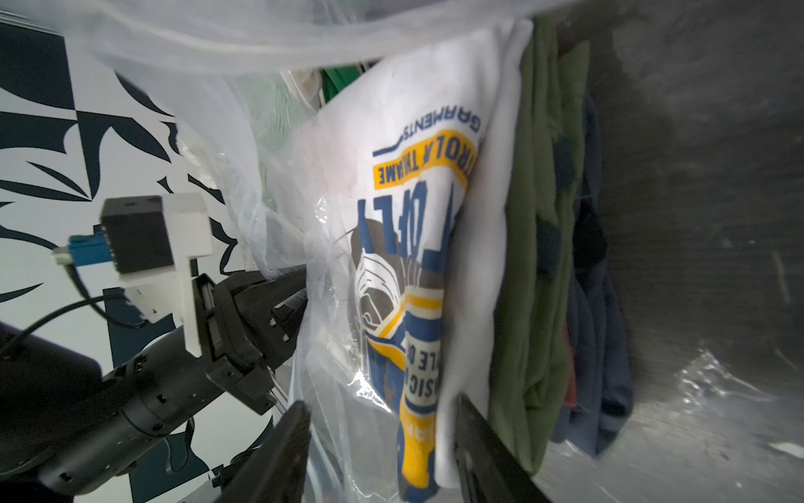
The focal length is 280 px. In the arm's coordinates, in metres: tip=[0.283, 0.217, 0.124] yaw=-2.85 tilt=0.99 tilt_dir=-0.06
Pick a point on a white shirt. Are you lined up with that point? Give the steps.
White shirt: pixel (434, 195)
Where the gripper would land if lowered straight down: (397, 411)
Offset right in the picture ≈ 0.001 m
Offset up in the picture ≈ 0.067 m
Picture right, in the arm's axes = (cos(yaw), sin(yaw)) = (cos(-2.85), sin(-2.85)) = (-0.958, -0.287)
Picture up, in the arm's axes = (-sin(yaw), cos(yaw)) = (0.287, -0.958)
Move = offset right × picture right + offset up × picture up = 0.001 × (-0.958, -0.287) + 0.067 × (0.287, -0.958) = (0.018, -0.064) m
New position = tip + move = (0.283, 0.217) + (0.018, -0.064) = (0.301, 0.153) m
Distance to move = √(0.018² + (-0.064)²) = 0.066 m
Lined up (within 0.02 m)? 0.066 ≥ 0.02, so no
